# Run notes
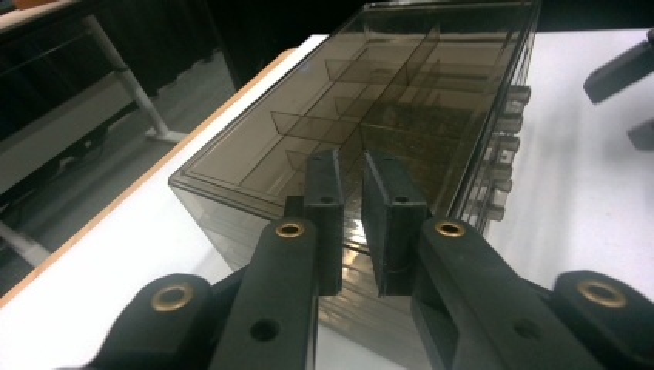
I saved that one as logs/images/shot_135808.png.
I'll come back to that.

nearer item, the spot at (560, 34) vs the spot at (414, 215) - the spot at (414, 215)
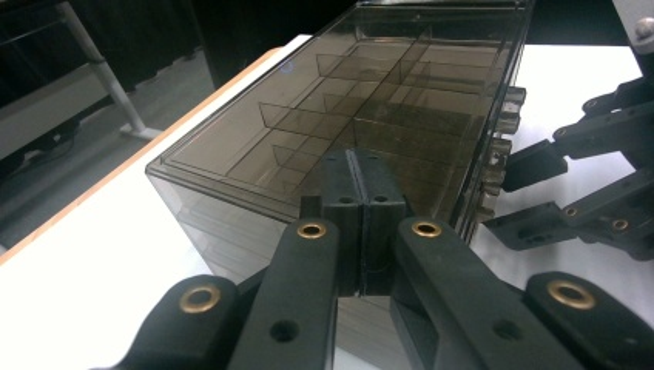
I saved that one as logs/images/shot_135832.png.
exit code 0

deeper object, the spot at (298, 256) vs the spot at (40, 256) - the spot at (40, 256)
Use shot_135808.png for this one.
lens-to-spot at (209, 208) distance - 0.16 m
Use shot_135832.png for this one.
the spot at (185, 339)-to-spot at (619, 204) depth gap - 0.10 m
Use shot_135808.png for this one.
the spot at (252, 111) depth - 0.20 m
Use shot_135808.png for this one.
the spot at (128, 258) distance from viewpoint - 0.27 m
